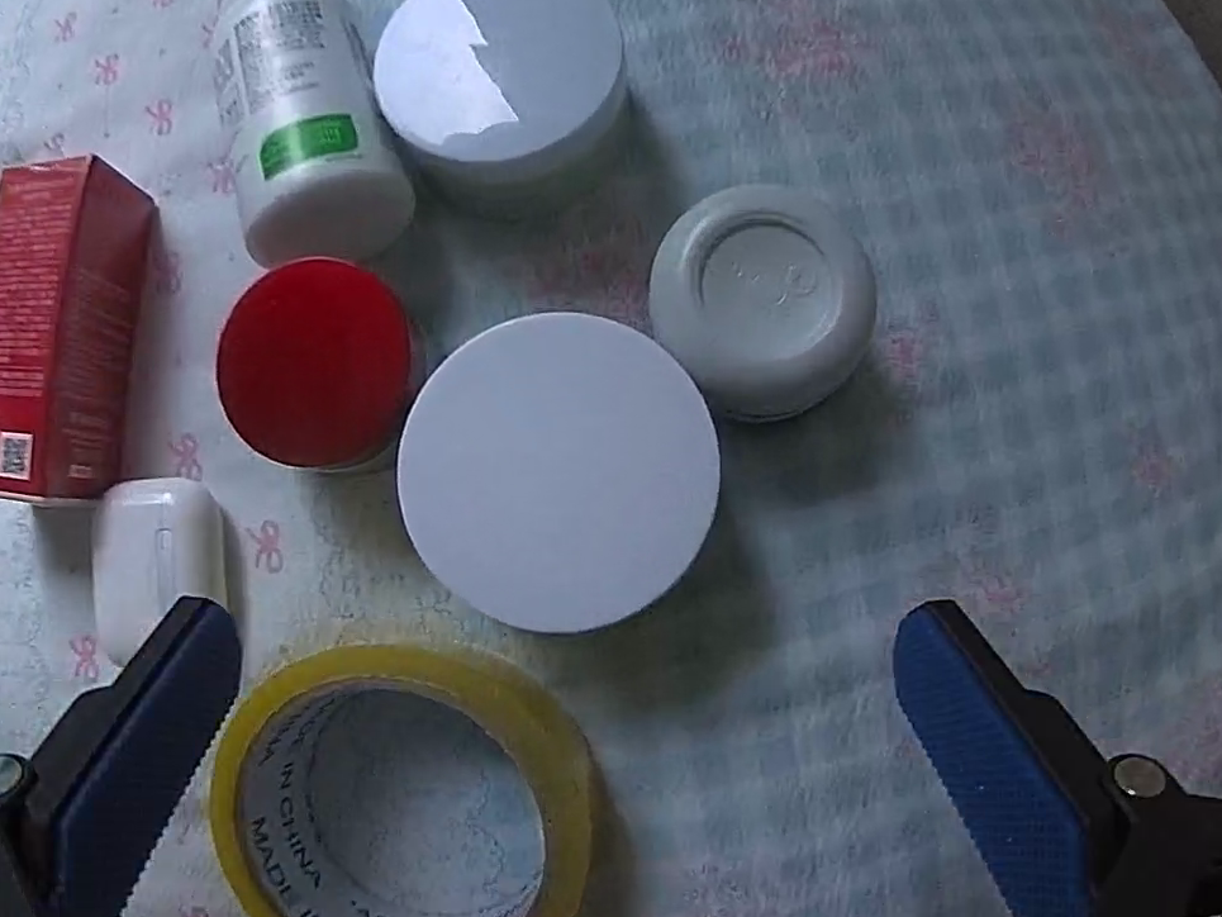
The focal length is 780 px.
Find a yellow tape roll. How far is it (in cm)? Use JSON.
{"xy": [413, 818], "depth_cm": 18.8}
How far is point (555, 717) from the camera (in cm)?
17.5
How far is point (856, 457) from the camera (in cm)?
20.2
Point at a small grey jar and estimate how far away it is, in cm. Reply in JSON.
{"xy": [760, 298], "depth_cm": 17.1}
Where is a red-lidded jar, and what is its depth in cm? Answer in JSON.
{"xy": [314, 357], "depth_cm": 18.0}
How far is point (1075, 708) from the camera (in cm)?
18.0
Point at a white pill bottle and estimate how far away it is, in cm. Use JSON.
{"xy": [299, 113], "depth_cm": 18.4}
